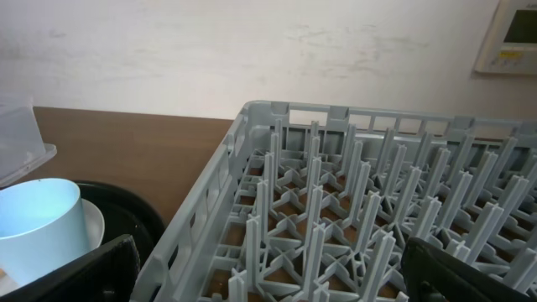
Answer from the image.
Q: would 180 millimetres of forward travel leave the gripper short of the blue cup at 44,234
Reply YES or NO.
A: NO
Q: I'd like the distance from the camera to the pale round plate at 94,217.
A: approx. 310 millimetres
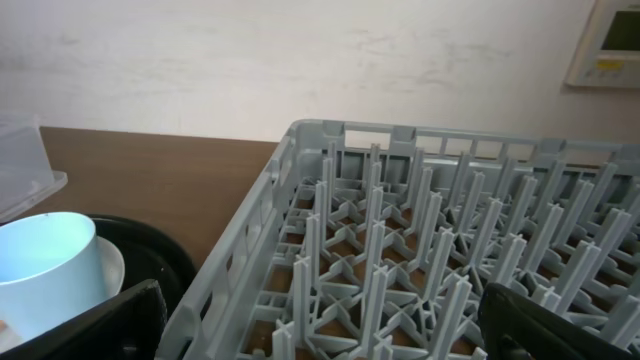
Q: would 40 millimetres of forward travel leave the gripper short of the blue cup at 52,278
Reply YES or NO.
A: YES
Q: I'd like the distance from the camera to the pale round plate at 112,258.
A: approx. 311 millimetres
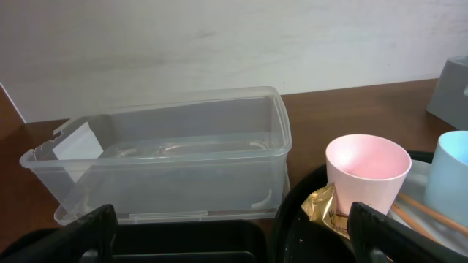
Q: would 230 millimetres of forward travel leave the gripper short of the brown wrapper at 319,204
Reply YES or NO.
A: NO
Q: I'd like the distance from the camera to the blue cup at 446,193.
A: approx. 243 millimetres
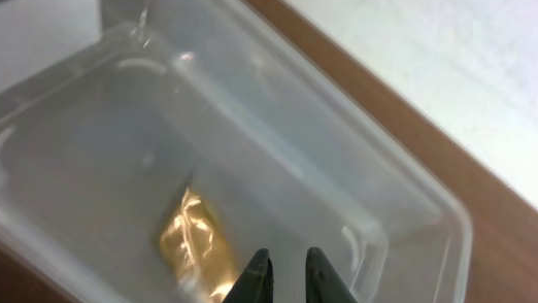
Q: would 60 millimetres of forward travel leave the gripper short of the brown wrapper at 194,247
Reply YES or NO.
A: YES
